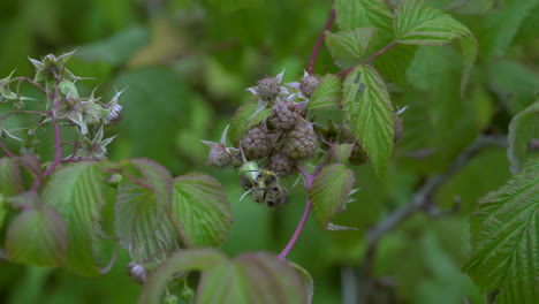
Could you tell me the width of the unripe green raspberry @ (301, 142)? No need to be exact.
9 millimetres
For my lab report, what is the width of the red stem @ (55, 139)? No need to be exact.
2 millimetres
what's the real distance the red stem @ (55, 139) to the bee @ (264, 185)
No need to be exact.
63 millimetres
From end to end, how long is the cluster of unripe raspberry @ (287, 130)? No need to be exact.
59 millimetres
